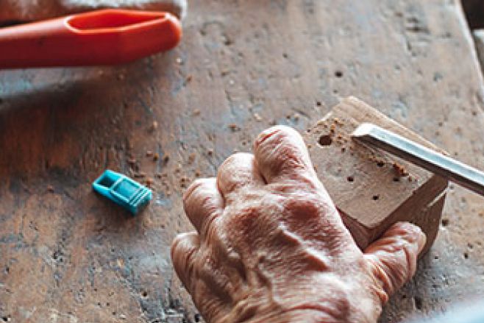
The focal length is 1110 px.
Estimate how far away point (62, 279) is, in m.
0.62
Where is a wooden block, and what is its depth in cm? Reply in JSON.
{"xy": [373, 175], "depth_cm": 59.1}
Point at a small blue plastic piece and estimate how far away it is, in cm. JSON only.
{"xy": [123, 190], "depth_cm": 65.5}
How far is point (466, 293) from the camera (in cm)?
62.3
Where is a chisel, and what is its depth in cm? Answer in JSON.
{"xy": [445, 166], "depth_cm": 58.4}
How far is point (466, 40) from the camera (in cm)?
75.8
